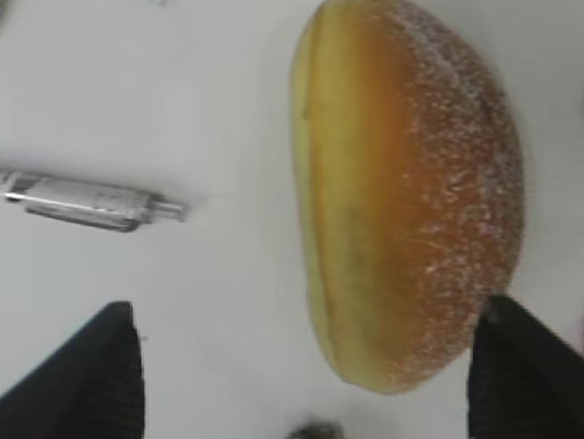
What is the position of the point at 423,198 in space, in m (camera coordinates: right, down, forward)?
(0.032, -0.005, 0.171)

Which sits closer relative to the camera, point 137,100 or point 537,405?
point 537,405

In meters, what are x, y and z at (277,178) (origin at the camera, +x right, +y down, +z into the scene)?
(-0.005, -0.014, 0.241)

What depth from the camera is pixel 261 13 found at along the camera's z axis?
0.23m

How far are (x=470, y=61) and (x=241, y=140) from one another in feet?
0.28

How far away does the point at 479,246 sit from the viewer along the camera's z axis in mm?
173

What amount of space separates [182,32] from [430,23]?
89 millimetres

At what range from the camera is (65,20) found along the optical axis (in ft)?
0.80

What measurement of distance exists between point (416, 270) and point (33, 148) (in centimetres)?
15.3

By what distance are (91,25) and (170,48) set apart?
29 millimetres

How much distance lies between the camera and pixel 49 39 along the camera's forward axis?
0.25m

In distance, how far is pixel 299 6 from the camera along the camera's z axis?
225mm

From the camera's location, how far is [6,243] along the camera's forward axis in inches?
10.61

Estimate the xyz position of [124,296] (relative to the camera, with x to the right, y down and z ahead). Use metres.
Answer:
(-0.061, 0.028, 0.264)

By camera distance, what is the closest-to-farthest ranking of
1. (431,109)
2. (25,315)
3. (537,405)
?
1. (537,405)
2. (431,109)
3. (25,315)

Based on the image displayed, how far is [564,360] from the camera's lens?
0.10m

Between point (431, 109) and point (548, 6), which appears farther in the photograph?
point (548, 6)

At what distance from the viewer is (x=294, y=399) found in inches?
10.23

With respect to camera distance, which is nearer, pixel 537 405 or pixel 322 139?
pixel 537 405

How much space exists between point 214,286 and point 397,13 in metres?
0.12

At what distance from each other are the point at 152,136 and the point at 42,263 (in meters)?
0.07

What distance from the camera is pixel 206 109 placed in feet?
0.79

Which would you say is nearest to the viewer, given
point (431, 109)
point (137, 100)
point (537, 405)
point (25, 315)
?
point (537, 405)
